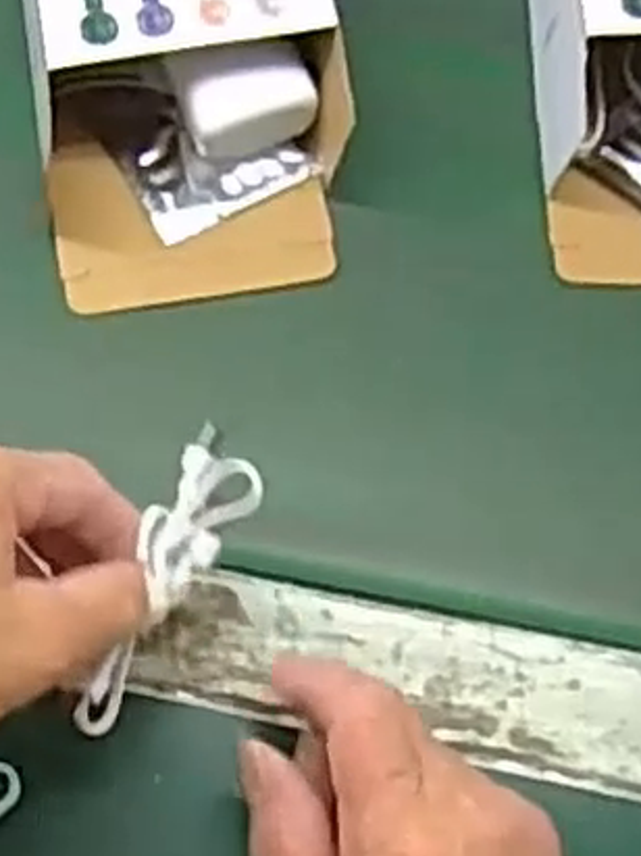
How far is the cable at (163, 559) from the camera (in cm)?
38.8
